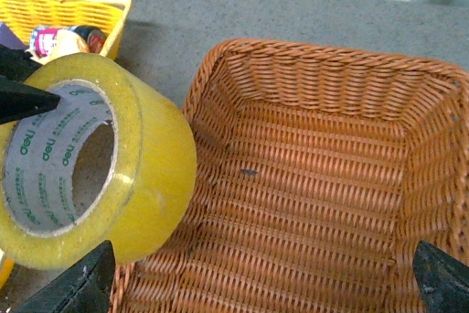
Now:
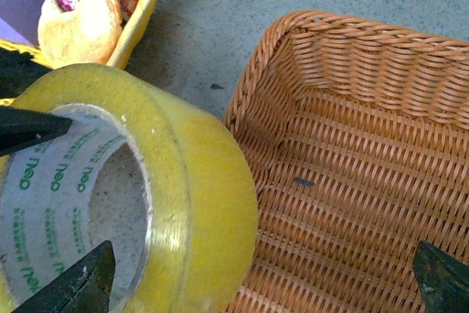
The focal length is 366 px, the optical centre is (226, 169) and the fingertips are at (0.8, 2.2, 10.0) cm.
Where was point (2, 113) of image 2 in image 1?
[14, 84]
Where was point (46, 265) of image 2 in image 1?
[40, 211]
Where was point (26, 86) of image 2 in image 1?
[27, 75]
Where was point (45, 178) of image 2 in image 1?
[38, 149]
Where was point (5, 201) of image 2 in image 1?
[10, 161]
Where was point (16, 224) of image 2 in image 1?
[18, 179]
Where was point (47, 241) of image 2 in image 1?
[40, 196]
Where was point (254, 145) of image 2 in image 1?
[204, 144]
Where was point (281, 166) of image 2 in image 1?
[229, 162]
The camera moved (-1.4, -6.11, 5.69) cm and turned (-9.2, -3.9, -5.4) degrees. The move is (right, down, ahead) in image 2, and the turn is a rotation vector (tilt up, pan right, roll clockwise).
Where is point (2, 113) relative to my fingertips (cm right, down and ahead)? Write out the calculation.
Same point in image 1: (14, 84)
Lens distortion: small
Corrected for the turn = (14, 84) rotated by (9.2, 3.9, 5.4) degrees = (47, 4)
Disparity in y = 4 - 113 = -109 px
Pixels from centre = 4 - 169 = -165 px
Depth = (focal length * move down - pixels from centre * move ahead) / disparity = (366 * (-6.11) - (-165) * 5.69) / (-109) = (-2236.26 - (-938.85)) / (-109) = -1297.41 / (-109) = 11.9 cm
Right of the camera = (x - centre x) * depth / focal length = (2 - 226) * 11.9 / 366 = -7.3 cm
Down from the camera = (y - centre y) * depth / focal length = (113 - 169) * 11.9 / 366 = -1.8 cm
Offset = (right, down, depth) - fingertips = (-7.3, -1.8, 11.9) - (0.8, 2.2, 10.0) = (-8.1, -4.0, 1.9) cm
Would the fingertips close on that exact spot? no
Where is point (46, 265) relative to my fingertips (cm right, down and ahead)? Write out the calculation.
Same point in image 1: (40, 211)
Lens distortion: small
Corrected for the turn = (40, 211) rotated by (9.2, 3.9, 5.4) degrees = (70, 136)
Disparity in y = 136 - 265 = -129 px
Pixels from centre = 136 - 169 = -33 px
Depth = (focal length * move down - pixels from centre * move ahead) / disparity = (366 * (-6.11) - (-33) * 5.69) / (-129) = (-2236.26 - (-187.77)) / (-129) = -2048.49 / (-129) = 15.9 cm
Right of the camera = (x - centre x) * depth / focal length = (46 - 226) * 15.9 / 366 = -7.8 cm
Down from the camera = (y - centre y) * depth / focal length = (265 - 169) * 15.9 / 366 = 4.2 cm
Offset = (right, down, depth) - fingertips = (-7.8, 4.2, 15.9) - (0.8, 2.2, 10.0) = (-8.6, 2.0, 5.9) cm
Would the fingertips close on that exact spot? no
